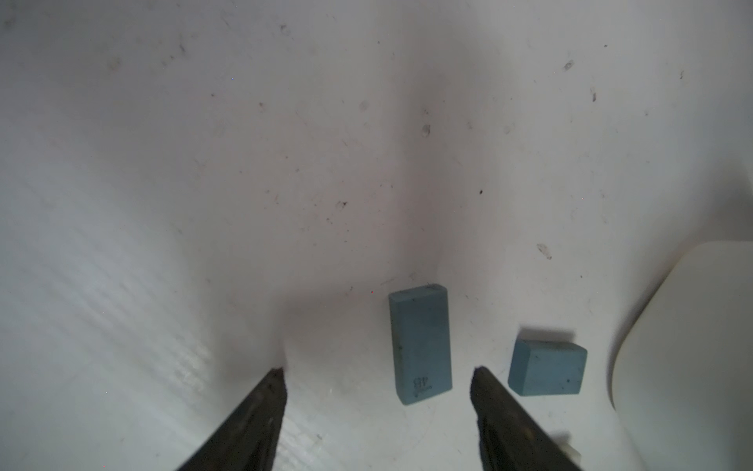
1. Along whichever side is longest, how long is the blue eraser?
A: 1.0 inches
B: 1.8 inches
B
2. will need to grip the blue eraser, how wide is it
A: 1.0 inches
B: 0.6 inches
A
